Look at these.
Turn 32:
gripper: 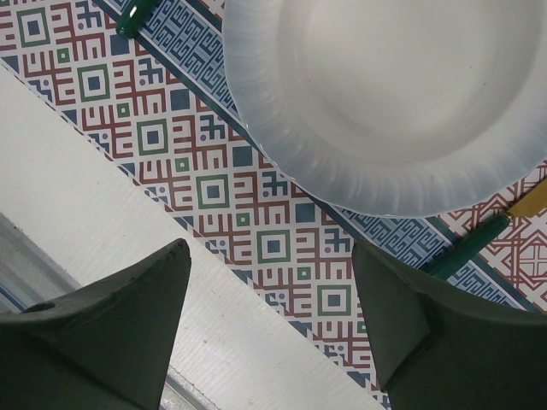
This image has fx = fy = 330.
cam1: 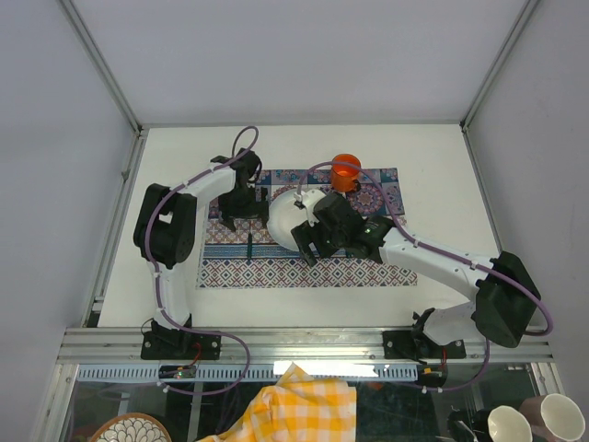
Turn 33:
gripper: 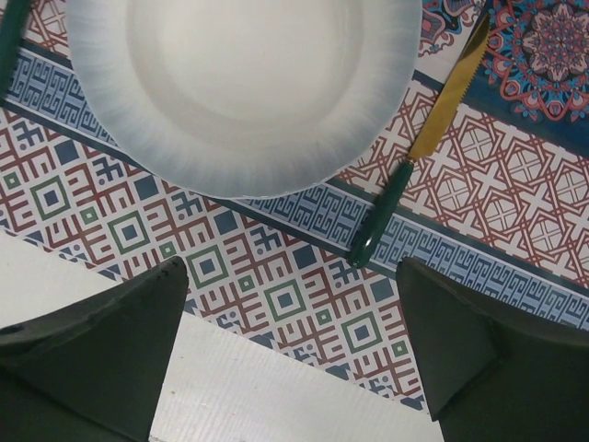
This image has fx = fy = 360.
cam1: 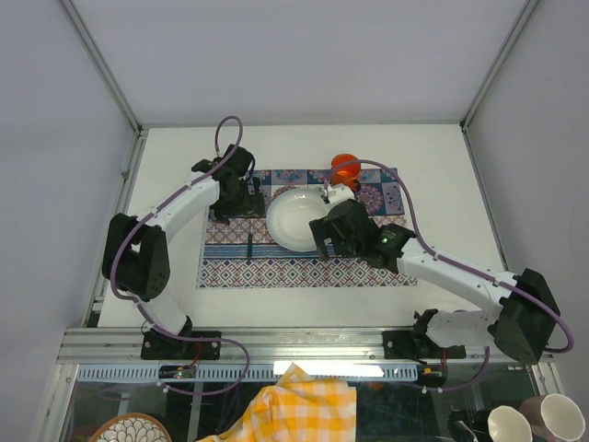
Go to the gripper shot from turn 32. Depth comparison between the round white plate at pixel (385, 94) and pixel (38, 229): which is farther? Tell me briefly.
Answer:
Pixel (38, 229).
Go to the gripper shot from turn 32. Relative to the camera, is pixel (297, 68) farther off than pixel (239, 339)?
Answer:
No
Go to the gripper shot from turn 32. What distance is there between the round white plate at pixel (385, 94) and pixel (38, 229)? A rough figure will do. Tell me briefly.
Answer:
It's about 30 cm.
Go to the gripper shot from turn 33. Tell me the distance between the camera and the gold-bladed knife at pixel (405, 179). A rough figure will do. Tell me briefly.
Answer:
I'd say 25 cm.
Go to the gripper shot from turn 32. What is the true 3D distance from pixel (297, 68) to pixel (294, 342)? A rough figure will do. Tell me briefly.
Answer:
20 cm
